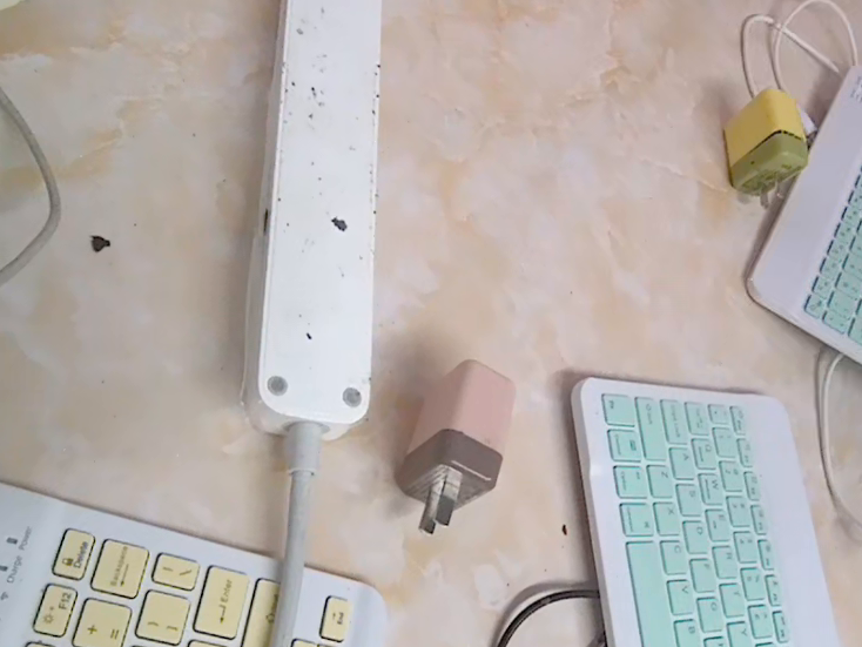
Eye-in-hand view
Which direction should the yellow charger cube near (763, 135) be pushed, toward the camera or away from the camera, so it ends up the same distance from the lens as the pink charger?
toward the camera
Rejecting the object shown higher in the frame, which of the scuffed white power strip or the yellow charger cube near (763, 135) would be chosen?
the scuffed white power strip
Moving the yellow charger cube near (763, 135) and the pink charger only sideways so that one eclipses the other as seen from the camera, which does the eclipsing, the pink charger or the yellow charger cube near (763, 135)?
the pink charger
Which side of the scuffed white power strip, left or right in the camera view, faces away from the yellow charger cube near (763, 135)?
left
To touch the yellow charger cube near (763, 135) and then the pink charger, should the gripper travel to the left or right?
left
